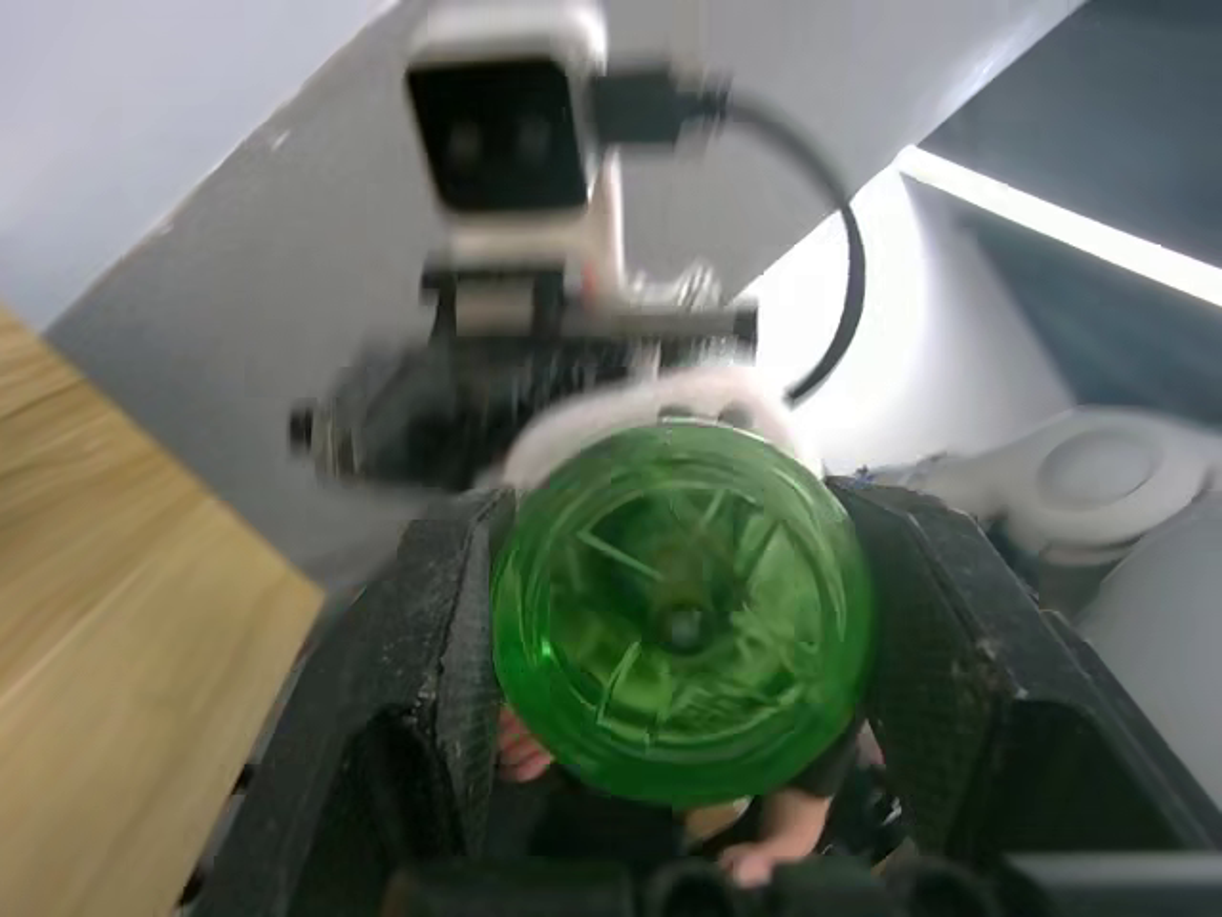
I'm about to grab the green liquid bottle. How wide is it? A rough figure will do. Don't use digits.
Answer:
four centimetres
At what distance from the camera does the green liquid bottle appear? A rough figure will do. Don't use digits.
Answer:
nine centimetres
